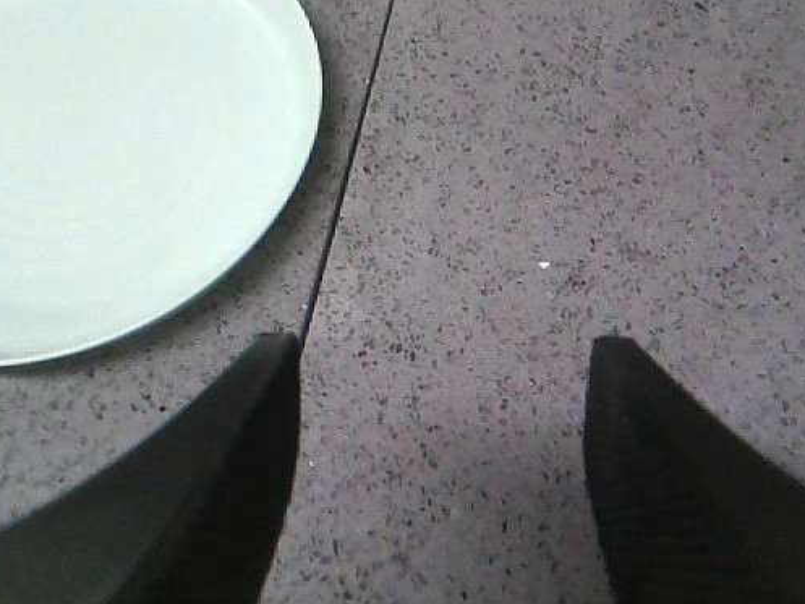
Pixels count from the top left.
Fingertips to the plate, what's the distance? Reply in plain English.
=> Estimated at 234 mm.
